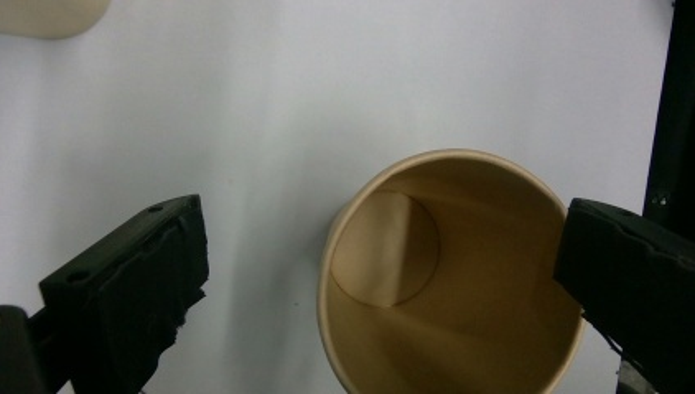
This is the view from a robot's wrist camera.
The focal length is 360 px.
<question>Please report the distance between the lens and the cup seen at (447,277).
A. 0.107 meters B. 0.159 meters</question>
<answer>B</answer>
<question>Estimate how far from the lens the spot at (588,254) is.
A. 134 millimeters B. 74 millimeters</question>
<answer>B</answer>
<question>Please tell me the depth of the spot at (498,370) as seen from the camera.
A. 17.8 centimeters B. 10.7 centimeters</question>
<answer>B</answer>
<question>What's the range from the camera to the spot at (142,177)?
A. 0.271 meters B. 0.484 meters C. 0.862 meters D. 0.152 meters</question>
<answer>D</answer>
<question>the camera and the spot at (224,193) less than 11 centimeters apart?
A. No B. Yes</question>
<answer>A</answer>
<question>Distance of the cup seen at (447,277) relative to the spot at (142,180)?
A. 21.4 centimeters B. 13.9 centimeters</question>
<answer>B</answer>
